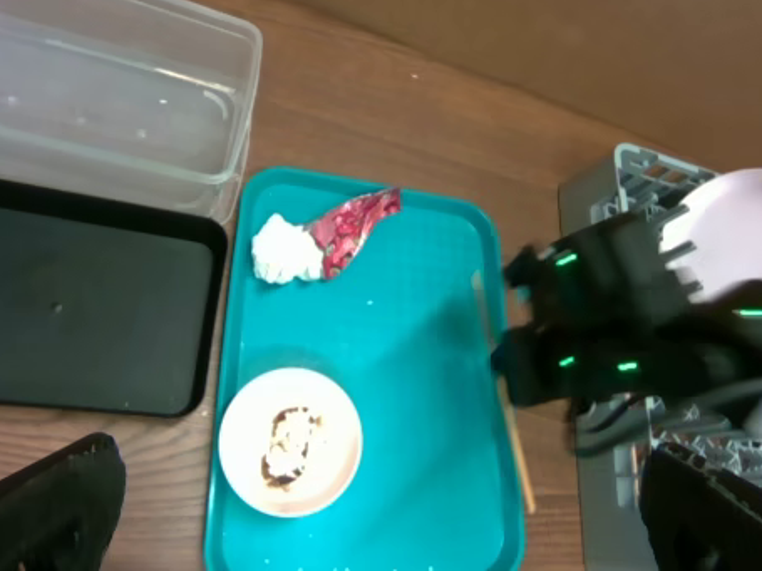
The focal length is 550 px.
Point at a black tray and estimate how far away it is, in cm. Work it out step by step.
Position in the image: (36, 292)
Edge pixels: (26, 404), (42, 188)
Span in the image = sqrt((42 - 26)**2 + (404 - 188)**2) = 217 px
Physical span ~ 18.4 cm
Distance from the camera = focal length * physical span / span in the image = 550 * 18.4 / 217 = 46.6 cm
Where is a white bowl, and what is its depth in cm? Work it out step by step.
Position in the image: (288, 387)
Edge pixels: (238, 494), (342, 390)
Span in the image = sqrt((342 - 238)**2 + (494 - 390)**2) = 147 px
Physical span ~ 12.0 cm
Distance from the camera = focal length * physical span / span in the image = 550 * 12.0 / 147 = 44.9 cm
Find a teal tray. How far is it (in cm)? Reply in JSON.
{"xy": [381, 327], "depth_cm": 57.4}
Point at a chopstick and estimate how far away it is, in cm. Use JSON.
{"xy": [478, 280], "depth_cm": 63.8}
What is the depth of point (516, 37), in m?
0.700
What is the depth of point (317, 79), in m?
0.663
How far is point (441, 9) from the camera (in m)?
0.677
